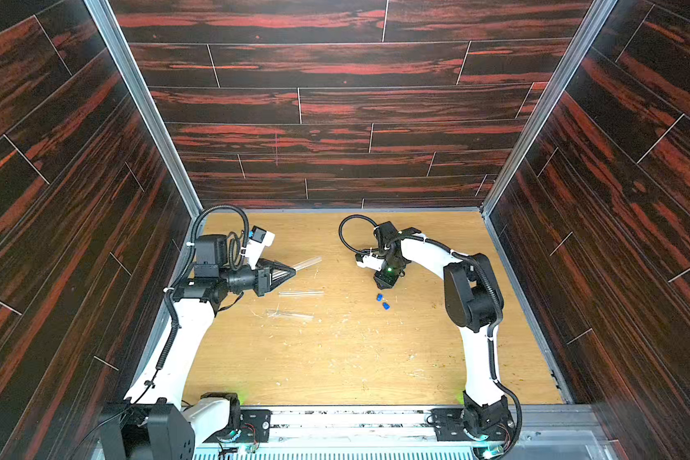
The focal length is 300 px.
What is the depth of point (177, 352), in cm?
45.6
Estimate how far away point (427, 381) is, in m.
0.823
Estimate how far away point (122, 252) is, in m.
0.815
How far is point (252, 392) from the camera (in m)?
0.803
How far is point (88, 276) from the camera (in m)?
0.705
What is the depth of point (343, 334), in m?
0.903
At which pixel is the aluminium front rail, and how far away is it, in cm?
(314, 433), 75.1 cm
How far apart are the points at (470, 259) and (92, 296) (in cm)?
85.1
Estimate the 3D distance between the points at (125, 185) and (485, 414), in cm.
103.3
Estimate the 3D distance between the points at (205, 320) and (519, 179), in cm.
107.9
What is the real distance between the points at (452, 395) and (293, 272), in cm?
53.6
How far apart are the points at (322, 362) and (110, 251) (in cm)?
63.1
